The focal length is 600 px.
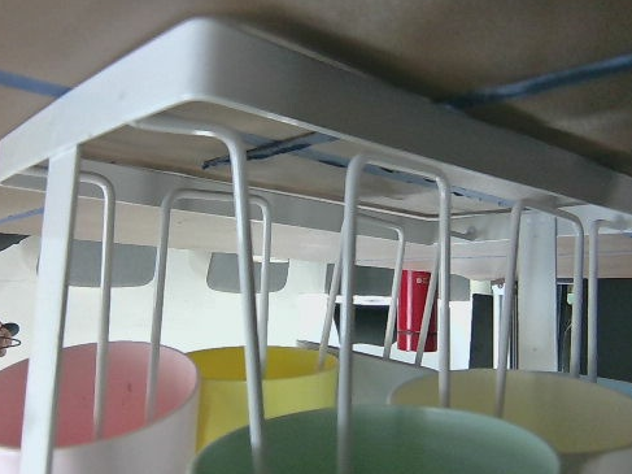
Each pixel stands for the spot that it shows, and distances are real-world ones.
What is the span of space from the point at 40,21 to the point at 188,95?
32 mm

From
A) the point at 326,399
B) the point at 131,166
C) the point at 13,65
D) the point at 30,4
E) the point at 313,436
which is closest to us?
the point at 30,4

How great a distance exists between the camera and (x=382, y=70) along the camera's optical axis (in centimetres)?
12.5

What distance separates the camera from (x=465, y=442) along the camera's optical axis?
151 millimetres

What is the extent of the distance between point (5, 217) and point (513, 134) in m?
0.350

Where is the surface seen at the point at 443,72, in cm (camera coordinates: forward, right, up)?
(12.4, 2.6, 3.4)

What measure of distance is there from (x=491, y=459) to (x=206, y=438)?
124 millimetres

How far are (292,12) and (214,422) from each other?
174 millimetres

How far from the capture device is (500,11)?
0.320ft

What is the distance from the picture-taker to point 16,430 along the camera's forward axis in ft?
0.680

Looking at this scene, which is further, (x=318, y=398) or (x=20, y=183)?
(x=318, y=398)

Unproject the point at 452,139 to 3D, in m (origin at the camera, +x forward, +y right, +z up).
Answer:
(0.146, 0.033, 0.024)

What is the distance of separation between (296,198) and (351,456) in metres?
0.145

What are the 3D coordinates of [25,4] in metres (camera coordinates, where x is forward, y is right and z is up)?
(0.101, -0.049, 0.039)

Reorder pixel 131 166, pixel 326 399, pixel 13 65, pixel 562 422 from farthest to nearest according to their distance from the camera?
pixel 326 399 > pixel 131 166 > pixel 562 422 > pixel 13 65

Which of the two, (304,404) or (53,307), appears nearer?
(53,307)

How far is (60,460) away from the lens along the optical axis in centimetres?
17.3

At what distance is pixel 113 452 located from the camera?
179 mm

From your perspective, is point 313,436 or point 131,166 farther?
point 131,166

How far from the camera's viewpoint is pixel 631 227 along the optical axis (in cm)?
26.2

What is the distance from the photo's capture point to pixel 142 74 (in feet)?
0.370

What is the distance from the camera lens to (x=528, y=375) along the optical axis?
0.216m

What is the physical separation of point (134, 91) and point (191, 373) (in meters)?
0.136
